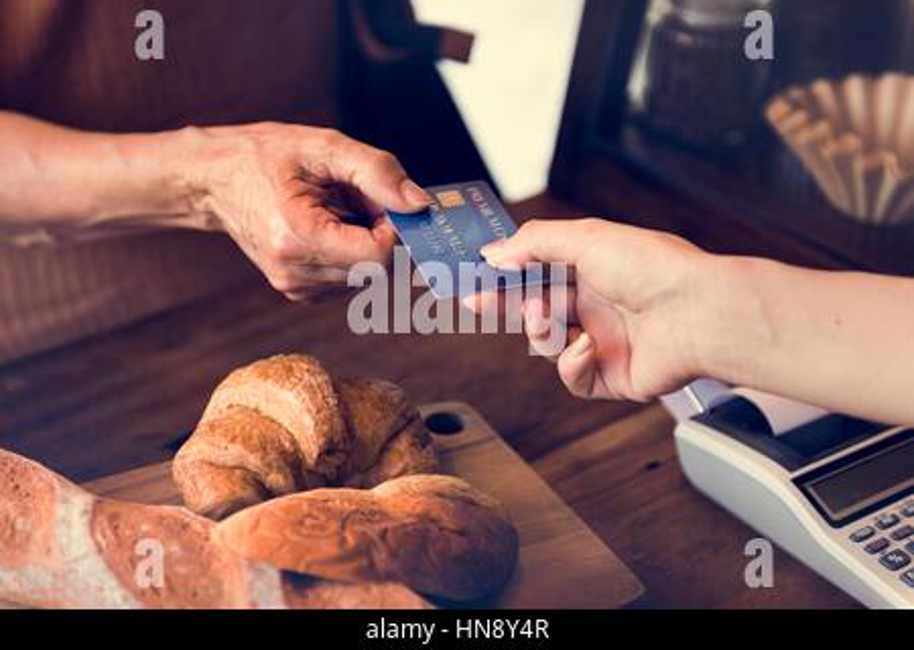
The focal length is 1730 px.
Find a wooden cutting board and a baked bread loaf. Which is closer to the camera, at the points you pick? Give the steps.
Wooden cutting board: pixel (500, 476), depth ≈ 97.7 cm
Baked bread loaf: pixel (384, 537), depth ≈ 82.8 cm
Depths: 82.8 < 97.7
Closer to the camera: baked bread loaf
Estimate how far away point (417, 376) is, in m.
1.076
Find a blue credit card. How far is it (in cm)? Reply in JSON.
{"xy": [460, 240], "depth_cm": 91.8}
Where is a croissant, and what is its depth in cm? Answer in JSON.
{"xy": [297, 437], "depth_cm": 88.3}
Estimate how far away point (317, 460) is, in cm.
87.9
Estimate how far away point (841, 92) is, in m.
1.234
